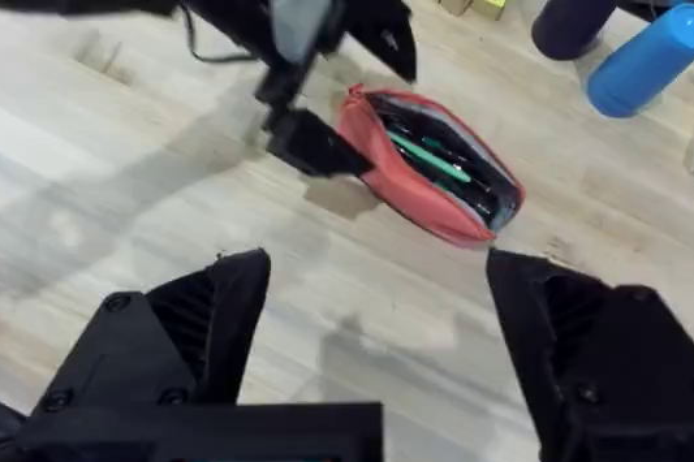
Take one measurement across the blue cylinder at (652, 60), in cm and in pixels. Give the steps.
Real size: about 6.3 cm
Edge pixels: (633, 38), (671, 81)
Apparent size = sqrt((671 - 633)^2 + (81 - 38)^2) = 57 px
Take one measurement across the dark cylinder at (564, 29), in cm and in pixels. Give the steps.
Real size: about 8.1 cm
Edge pixels: (533, 29), (599, 29)
Apparent size = 599 - 533 = 66 px
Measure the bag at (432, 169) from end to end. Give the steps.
Real size: about 21.9 cm
Edge pixels: (346, 98), (502, 226)
Apparent size = sqrt((502 - 346)^2 + (226 - 98)^2) = 202 px
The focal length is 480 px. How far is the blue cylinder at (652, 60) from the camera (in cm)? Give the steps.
Distance = focal length * real size / apparent size = 480 * 6.3 / 57 = 53.1 cm
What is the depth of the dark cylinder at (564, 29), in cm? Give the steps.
Distance = focal length * real size / apparent size = 480 * 8.1 / 66 = 58.9 cm
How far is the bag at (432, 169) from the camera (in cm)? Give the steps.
Distance = focal length * real size / apparent size = 480 * 21.9 / 202 = 52.0 cm
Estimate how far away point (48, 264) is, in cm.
52.1
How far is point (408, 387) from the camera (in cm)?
52.5
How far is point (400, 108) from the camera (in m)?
0.50
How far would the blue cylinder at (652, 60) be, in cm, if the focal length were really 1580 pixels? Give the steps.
Distance = focal length * real size / apparent size = 1580 * 6.3 / 57 = 174.6 cm
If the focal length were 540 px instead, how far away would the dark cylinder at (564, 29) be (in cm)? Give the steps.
Distance = focal length * real size / apparent size = 540 * 8.1 / 66 = 66.3 cm
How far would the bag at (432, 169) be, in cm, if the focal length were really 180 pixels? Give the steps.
Distance = focal length * real size / apparent size = 180 * 21.9 / 202 = 19.5 cm
